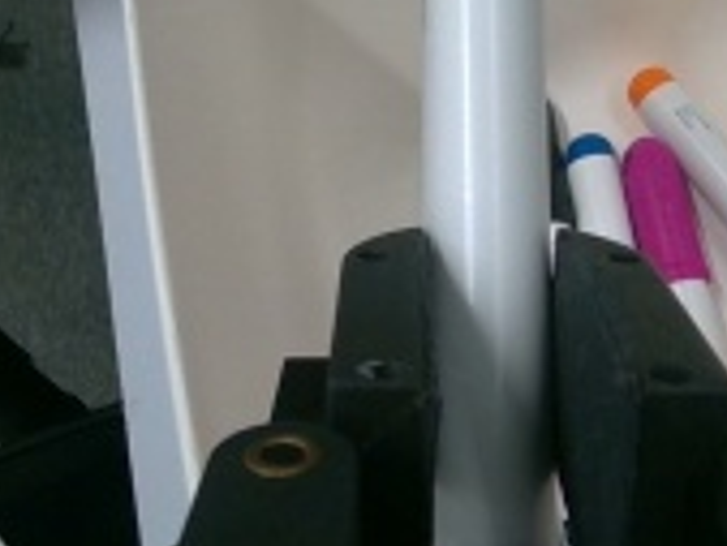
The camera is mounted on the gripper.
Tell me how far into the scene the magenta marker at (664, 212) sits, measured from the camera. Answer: That's 253 mm.
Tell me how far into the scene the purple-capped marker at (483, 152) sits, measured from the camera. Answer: That's 96 mm.
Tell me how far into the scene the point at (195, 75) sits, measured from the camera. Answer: That's 179 mm.
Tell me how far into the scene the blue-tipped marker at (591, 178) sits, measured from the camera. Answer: That's 262 mm.
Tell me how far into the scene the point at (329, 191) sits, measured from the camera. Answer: That's 234 mm.
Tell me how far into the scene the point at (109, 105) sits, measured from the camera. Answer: That's 348 mm.
